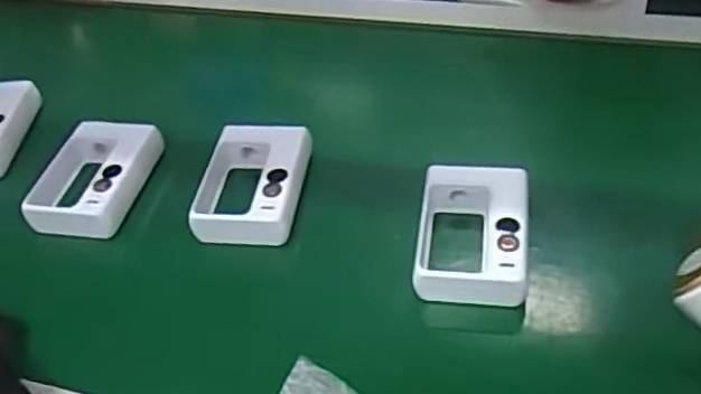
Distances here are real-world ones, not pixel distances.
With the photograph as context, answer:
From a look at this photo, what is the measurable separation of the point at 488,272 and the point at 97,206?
0.849 ft

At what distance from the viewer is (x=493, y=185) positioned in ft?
1.483

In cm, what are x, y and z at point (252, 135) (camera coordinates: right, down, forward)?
(-7.1, -4.4, 52.2)

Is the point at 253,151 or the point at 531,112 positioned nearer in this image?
the point at 253,151

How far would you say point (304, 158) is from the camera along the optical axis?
1.655ft

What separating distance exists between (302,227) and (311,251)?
0.058 ft

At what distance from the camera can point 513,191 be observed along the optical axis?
1.468 ft

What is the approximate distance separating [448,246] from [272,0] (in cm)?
34.0

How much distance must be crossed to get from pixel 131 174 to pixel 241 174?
3.12 inches

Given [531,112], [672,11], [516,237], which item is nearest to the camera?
[516,237]

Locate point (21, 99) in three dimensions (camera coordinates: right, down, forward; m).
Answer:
(-0.263, -0.079, 0.577)

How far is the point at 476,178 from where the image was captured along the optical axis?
459 millimetres

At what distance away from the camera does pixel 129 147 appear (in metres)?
0.518

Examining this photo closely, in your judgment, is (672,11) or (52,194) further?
(672,11)

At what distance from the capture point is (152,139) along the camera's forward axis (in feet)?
1.745

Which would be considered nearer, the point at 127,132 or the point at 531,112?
the point at 127,132

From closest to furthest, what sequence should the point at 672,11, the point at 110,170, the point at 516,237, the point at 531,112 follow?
the point at 516,237 < the point at 110,170 < the point at 672,11 < the point at 531,112

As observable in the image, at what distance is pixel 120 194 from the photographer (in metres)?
0.497

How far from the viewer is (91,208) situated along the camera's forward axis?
0.478 meters

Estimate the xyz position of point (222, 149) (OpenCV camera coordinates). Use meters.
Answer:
(-0.092, -0.034, 0.515)

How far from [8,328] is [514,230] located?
0.308m

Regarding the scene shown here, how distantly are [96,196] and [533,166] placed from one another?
522mm

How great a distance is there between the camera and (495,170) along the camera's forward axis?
46.0 cm
